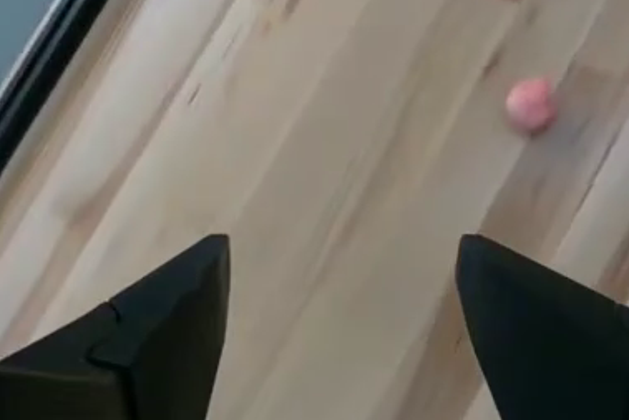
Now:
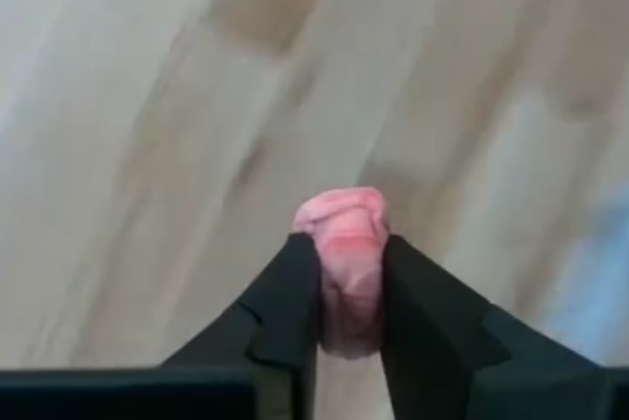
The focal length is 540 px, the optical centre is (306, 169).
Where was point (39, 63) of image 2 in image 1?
[366, 7]
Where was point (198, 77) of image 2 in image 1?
[461, 14]
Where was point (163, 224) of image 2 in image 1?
[434, 99]
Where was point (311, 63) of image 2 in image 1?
[534, 6]
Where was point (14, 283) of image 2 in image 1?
[342, 128]
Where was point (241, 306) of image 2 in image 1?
on the gripper
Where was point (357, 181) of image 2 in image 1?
[563, 77]
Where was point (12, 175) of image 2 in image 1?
[346, 67]
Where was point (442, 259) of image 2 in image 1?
[623, 129]
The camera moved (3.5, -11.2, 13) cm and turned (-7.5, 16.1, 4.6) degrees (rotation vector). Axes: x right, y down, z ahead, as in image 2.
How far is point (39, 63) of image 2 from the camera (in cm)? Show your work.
In image 1: (366, 7)
Lens distortion: small
Without the rotation = (366, 7) rotated by (7.5, -16.1, -4.6) degrees = (195, -75)
Parallax in x = 195 − 39 = 156 px
Pixels from centre = 195 − 306 = -111 px
Depth = (focal length × move right − pixels from centre × move ahead) / parallax = (540 × 3.5 − (-111) × 13) / 156 = (1890 − (-1443)) / 156 = 3333 / 156 = 21.4 cm
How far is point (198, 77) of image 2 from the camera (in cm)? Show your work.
In image 1: (461, 14)
Lens distortion: small
Without the rotation = (461, 14) rotated by (7.5, -16.1, -4.6) degrees = (293, -65)
Parallax in y = -65 − 77 = -142 px
Pixels from centre = -65 − 169 = -234 px
Depth = (focal length × move down − pixels from centre × move ahead) / parallax = (540 × (-11.2) − (-234) × 13) / (-142) = (-6048 − (-3042)) / (-142) = -3006 / (-142) = 21.2 cm
